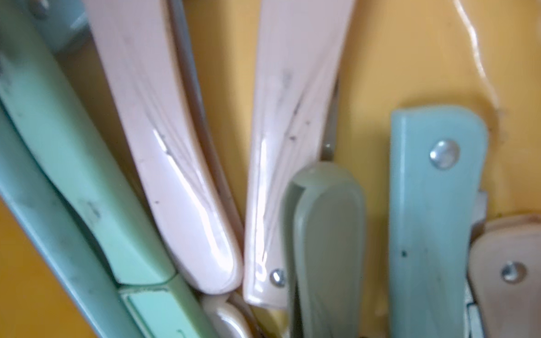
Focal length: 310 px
| lens-to-spot at (309, 301) distance | 7.4 cm |
| the spot at (224, 249) depth | 8.5 cm |
| depth at the spot at (255, 183) | 8.0 cm |
| the spot at (41, 225) range from camera | 8.5 cm |
